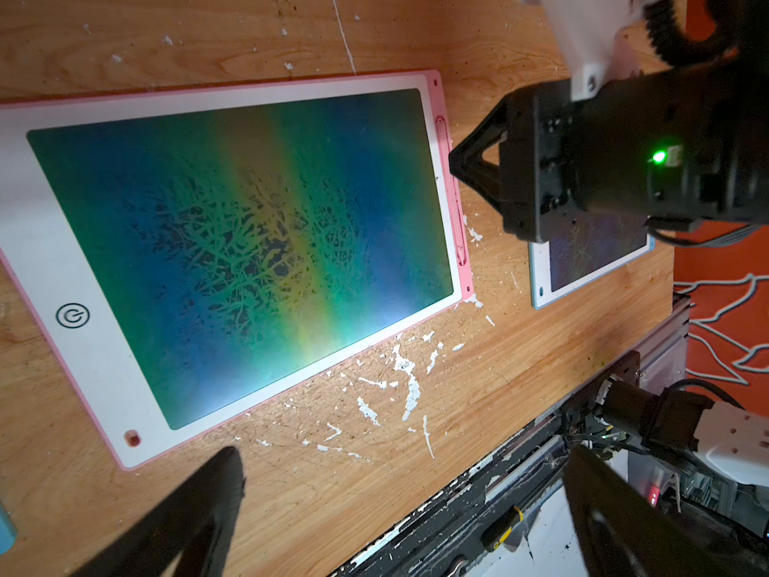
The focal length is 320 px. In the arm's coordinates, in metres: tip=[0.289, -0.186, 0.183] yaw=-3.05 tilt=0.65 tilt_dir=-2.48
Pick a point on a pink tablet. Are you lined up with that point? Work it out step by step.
Pink tablet: at (227, 233)
Spot straight below the gripper: (281, 330)
Error right in the image ≈ -0.029 m
Error up in the image ≈ 0.064 m
Image right, in the arm's axes = (cos(yaw), sin(yaw)) = (cos(-3.05), sin(-3.05)) = (-0.996, -0.091)
Image up, in the arm's axes = (-sin(yaw), cos(yaw)) = (0.091, -0.996)
Move = error right * image right + error up * image up = -0.029 * (-0.996, -0.091) + 0.064 * (0.091, -0.996) = (0.035, -0.061) m
Goal = tip + move = (0.289, -0.186) + (0.035, -0.061) = (0.324, -0.247) m
Length of the move = sqrt(0.035^2 + (-0.061)^2) = 0.070 m
Lined up (within 0.02 m)? 0.070 >= 0.02, so no
